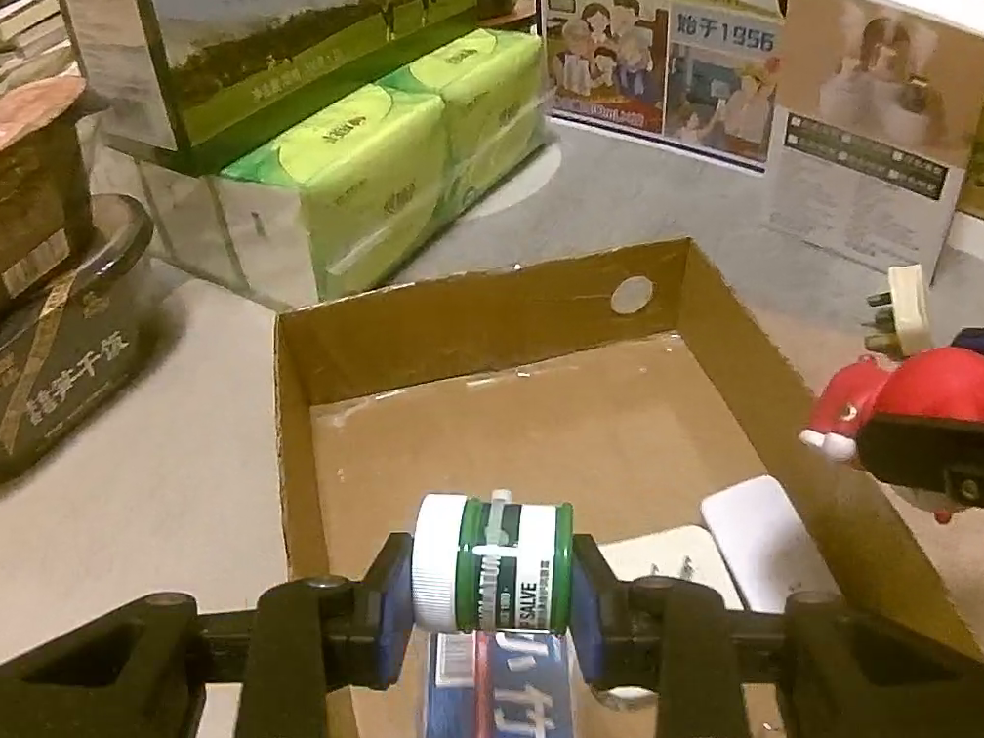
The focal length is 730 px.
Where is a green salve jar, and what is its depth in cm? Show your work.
Location: (494, 572)
Endpoints: (491, 631), (494, 495)
Apparent size = sqrt((494 - 491)^2 + (631 - 495)^2) = 136 px
True size ≈ 2.7 cm
Depth = focal length * true size / apparent size = 730 * 2.7 / 136 = 14.5 cm
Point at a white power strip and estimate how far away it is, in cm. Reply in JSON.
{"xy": [762, 536], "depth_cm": 28.0}
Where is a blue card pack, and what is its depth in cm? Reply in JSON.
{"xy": [499, 697], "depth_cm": 22.3}
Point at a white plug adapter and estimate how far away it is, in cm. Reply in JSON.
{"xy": [665, 555], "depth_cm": 26.6}
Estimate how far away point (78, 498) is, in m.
0.338
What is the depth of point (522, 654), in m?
0.236
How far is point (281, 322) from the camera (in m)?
0.330
